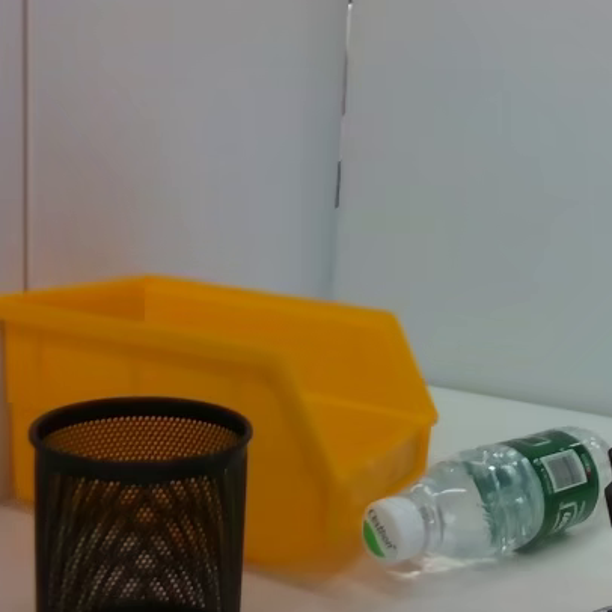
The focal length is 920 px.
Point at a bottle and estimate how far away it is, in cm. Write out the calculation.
Location: (495, 498)
Opposite edges: (473, 448), (502, 557)
Apparent size = √((502 − 473)² + (557 − 448)²) = 113 px
Real size ≈ 6.1 cm
Depth = focal length × real size ÷ apparent size = 920 × 6.1 ÷ 113 = 49.7 cm
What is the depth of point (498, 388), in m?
0.877
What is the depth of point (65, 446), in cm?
37.0
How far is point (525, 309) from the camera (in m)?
0.853
